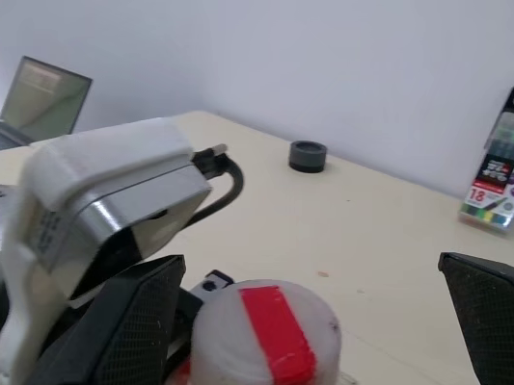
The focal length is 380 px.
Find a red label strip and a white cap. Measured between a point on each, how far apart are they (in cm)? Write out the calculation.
Red label strip: pixel (291, 360), depth ≈ 8.6 cm
White cap: pixel (267, 337), depth ≈ 9.0 cm
Offset in the image plane ≈ 0.7 cm
Depth offset = 9.0 − 8.6 = 0.4 cm
Straight-line distance = √(offset in the image plane² + depth offset²) = √(0.7² + 0.4²) = 0.8 cm
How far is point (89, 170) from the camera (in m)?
0.090
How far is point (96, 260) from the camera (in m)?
0.098
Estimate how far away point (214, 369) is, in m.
0.088
